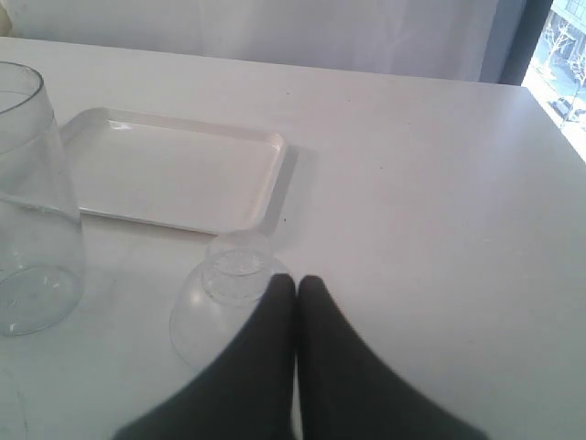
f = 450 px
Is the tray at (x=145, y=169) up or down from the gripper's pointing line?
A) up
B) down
B) down
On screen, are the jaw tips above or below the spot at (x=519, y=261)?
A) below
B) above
A) below
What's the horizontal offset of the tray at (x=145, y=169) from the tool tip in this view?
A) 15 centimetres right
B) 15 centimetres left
B) 15 centimetres left
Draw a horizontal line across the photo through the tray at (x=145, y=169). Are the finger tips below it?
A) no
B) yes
B) yes
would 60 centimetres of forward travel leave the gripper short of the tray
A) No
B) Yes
A) No
